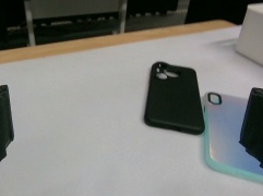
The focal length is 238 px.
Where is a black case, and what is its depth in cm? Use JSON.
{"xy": [174, 98], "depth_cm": 34.3}
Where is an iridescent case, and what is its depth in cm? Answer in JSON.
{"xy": [230, 138], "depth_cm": 29.1}
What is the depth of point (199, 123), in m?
0.303
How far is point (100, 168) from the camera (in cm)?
25.0
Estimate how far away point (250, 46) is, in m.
0.470
